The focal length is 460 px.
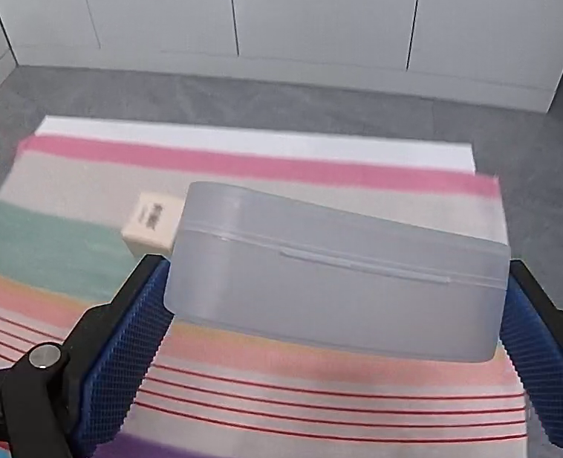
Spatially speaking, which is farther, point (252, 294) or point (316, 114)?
point (316, 114)

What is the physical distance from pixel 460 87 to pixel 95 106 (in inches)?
42.07

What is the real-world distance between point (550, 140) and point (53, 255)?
3.933 ft

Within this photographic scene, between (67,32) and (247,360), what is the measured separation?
1.324 m

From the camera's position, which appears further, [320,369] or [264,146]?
[264,146]

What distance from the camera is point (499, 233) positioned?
1.379 ft

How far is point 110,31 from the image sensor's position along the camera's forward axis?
1.232m

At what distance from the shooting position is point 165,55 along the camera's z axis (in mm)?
1271

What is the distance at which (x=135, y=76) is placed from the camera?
1.334 metres

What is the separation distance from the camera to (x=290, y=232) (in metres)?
0.098

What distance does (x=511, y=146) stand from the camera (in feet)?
3.575

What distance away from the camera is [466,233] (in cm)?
42.5

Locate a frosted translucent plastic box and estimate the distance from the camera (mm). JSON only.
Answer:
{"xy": [342, 273], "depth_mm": 99}

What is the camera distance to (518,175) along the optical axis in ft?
3.390

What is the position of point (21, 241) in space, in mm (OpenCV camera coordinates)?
(-282, 25, 441)

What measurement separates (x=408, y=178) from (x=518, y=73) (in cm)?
86.2

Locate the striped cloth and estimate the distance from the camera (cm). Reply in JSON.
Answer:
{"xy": [253, 415], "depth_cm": 34.5}

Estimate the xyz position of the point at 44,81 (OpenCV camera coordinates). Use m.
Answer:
(-0.824, -0.461, 1.361)

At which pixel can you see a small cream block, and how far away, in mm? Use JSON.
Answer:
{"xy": [153, 225], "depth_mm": 396}

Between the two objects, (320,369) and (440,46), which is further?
(440,46)
